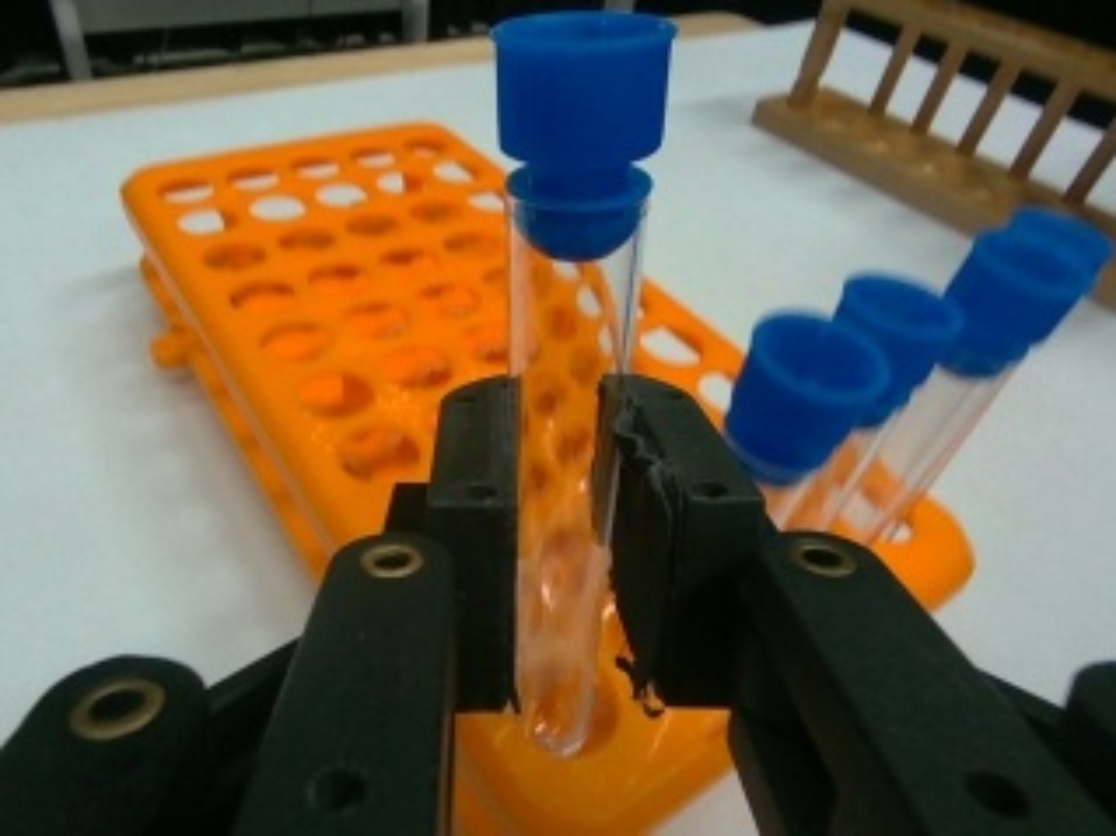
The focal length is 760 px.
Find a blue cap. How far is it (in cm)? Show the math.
Location: (813, 383)
Edges: (748, 352), (843, 435)
Size in the image = sqrt((843 - 748)^2 + (435 - 352)^2) = 126 px
Actual size: about 1.5 cm
Distance = focal length * actual size / size in the image = 760 * 1.5 / 126 = 9.0 cm
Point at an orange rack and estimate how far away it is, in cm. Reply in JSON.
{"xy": [323, 267], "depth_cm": 22.1}
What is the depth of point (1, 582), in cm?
19.1
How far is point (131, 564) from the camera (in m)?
0.198
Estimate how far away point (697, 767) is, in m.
0.127
